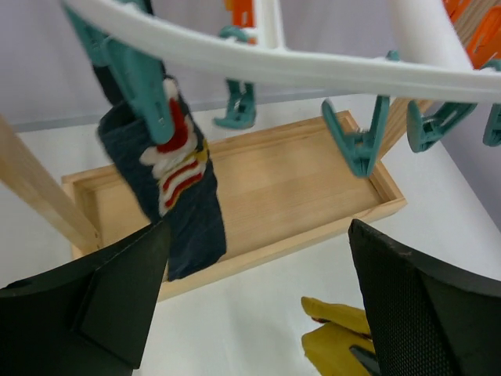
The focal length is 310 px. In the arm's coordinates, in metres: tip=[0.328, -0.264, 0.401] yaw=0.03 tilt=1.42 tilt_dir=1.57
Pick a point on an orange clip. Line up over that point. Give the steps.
Orange clip: pixel (484, 47)
Where the gripper would land: (217, 327)
Gap right in the image ≈ 0.162 m
Gap up in the image ≈ 0.141 m
Image right, in the arm's axes = (cos(yaw), sin(yaw)) = (cos(0.03), sin(0.03)) = (1.000, 0.030)
Image up, in the arm's axes = (-sin(yaw), cos(yaw)) = (-0.030, 1.000)
Move = gap right * image right + gap up * image up = 0.162 * (1.000, 0.030) + 0.141 * (-0.030, 1.000) = (0.158, 0.146) m
Goal = tip + move = (0.328, -0.264) + (0.158, 0.146) = (0.486, -0.118) m
Distance to move = sqrt(0.158^2 + 0.146^2) = 0.215 m
Lined up before the move (within 0.02 m)? 0.215 >= 0.02, so no
